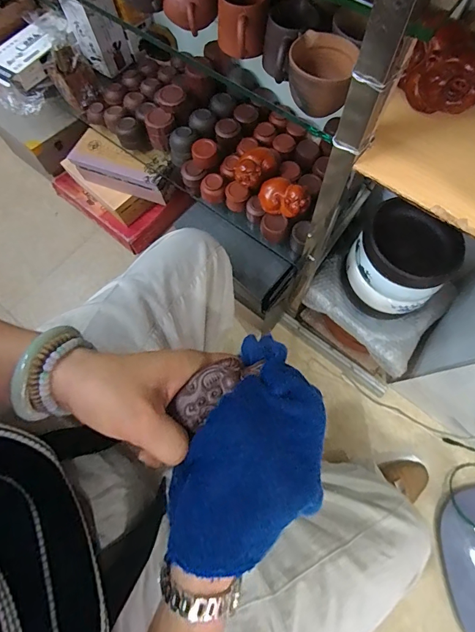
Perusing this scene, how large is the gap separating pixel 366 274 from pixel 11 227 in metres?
1.15

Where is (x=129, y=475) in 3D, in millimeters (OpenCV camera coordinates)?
(-101, 140, 437)

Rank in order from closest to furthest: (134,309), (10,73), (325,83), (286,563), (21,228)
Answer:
(325,83)
(286,563)
(134,309)
(10,73)
(21,228)

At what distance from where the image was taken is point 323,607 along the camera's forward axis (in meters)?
0.48

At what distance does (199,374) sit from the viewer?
0.30 meters

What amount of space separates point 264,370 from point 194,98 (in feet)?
2.37

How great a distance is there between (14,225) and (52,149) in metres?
0.38

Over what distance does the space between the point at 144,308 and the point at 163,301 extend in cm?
3.2

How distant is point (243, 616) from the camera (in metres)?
0.45

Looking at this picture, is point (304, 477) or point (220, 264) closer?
point (304, 477)

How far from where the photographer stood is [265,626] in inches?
17.60

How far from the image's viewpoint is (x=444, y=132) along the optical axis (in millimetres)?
400

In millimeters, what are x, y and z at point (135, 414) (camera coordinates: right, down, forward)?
(-63, 54, 275)

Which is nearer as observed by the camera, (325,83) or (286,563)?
(325,83)

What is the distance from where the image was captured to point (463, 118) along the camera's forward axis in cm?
40.5

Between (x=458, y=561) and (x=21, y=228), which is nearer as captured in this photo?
(x=458, y=561)

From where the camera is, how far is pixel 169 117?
0.77 metres

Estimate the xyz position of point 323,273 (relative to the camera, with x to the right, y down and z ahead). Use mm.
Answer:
(218, -119, 922)

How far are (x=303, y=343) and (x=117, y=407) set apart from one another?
87.7cm

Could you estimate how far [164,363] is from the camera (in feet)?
0.97

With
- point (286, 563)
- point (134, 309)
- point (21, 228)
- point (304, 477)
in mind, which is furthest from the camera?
point (21, 228)

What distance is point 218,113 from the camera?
79.3 cm

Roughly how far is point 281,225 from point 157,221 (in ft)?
1.57
